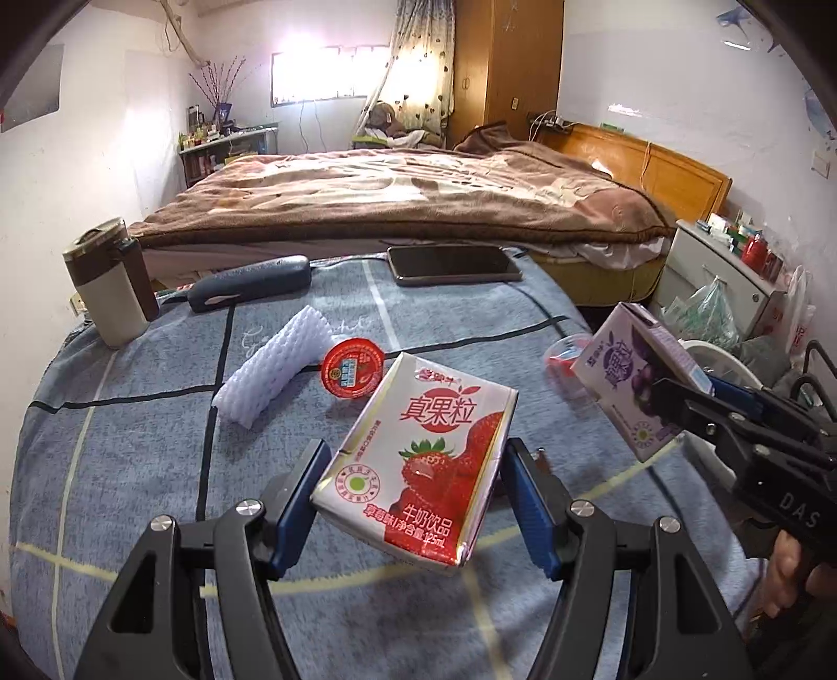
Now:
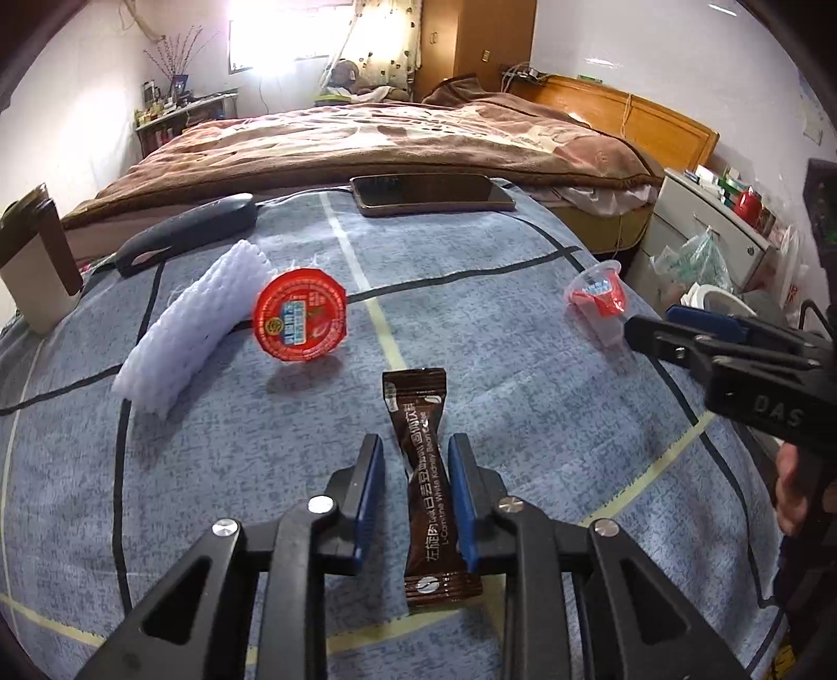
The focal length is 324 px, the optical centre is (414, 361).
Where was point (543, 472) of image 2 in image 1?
hidden
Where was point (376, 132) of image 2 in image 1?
[410, 184]
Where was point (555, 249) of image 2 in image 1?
[545, 319]
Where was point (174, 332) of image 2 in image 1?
[263, 371]
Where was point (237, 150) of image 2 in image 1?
[282, 193]
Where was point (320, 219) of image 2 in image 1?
[363, 286]
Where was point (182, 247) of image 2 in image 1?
[249, 296]
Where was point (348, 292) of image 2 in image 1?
[385, 351]
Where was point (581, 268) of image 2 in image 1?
[563, 335]
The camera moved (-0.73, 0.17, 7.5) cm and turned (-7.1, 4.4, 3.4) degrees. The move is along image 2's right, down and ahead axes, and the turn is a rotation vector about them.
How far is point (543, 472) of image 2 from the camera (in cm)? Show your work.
Same point in image 1: hidden, so can't triangulate
Depth ~ 12.2 cm
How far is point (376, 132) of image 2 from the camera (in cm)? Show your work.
Same point in image 1: (410, 184)
Lens distortion: too large to triangulate
Depth ~ 77.2 cm
